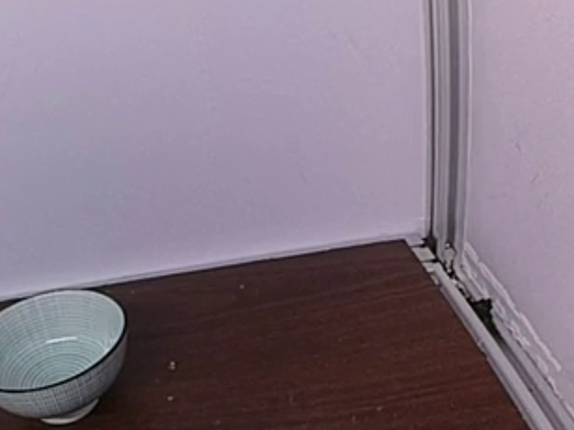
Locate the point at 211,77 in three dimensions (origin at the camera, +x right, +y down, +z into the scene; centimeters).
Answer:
(-6.1, -11.5, 51.7)

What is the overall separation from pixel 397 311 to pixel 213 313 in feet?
0.479

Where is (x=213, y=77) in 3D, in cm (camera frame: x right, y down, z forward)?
(-5.9, -11.5, 51.7)

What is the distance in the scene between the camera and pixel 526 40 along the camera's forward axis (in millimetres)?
424

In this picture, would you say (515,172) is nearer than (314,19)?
Yes

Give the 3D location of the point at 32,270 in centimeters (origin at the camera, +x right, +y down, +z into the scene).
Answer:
(-23.7, 4.9, 55.6)

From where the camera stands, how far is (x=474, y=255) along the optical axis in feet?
1.858

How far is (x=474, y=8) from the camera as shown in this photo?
0.486 metres

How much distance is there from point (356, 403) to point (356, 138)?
25.4 centimetres

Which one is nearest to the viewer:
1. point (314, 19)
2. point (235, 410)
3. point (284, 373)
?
point (235, 410)

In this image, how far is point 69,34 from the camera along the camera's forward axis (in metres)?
0.479

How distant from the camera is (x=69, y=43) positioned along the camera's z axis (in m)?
0.482

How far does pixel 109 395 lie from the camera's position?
41.2 cm

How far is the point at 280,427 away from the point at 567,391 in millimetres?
215

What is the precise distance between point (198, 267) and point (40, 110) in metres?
0.198

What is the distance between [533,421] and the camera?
0.367 m

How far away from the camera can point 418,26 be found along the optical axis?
53.1 cm

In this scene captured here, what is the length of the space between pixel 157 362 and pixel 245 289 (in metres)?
0.111

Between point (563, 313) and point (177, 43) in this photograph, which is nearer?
point (563, 313)

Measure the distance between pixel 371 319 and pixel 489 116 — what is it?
19.2cm

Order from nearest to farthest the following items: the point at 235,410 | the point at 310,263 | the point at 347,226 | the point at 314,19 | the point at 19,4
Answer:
the point at 235,410 → the point at 19,4 → the point at 314,19 → the point at 310,263 → the point at 347,226

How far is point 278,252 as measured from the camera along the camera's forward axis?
58.4 centimetres

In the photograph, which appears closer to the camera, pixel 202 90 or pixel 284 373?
pixel 284 373
